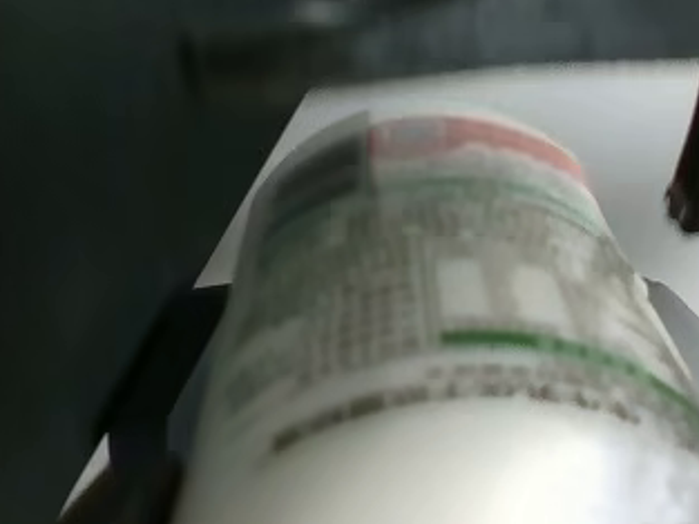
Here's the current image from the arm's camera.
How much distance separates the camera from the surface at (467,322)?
11.1 centimeters
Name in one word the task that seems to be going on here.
Grasping
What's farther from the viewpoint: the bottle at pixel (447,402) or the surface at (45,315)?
the surface at (45,315)
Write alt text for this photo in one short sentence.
A blurry close-up of a white container with a printed label in front of a pale surface and a dark background.
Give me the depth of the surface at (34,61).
40.4 centimeters
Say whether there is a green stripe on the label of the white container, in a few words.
Yes, there is.
